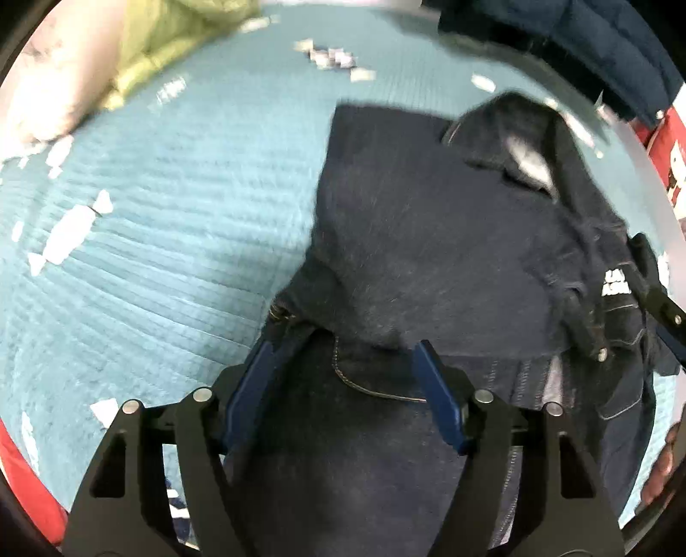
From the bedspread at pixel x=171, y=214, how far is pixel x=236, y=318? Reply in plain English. Roughly 125mm in a straight line.
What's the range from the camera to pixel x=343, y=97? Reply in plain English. It's about 264mm away.
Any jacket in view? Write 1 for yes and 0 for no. 1
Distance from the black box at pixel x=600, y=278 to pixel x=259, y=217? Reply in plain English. I can't spot any black box.
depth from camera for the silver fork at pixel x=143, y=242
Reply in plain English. I can't see the silver fork here.
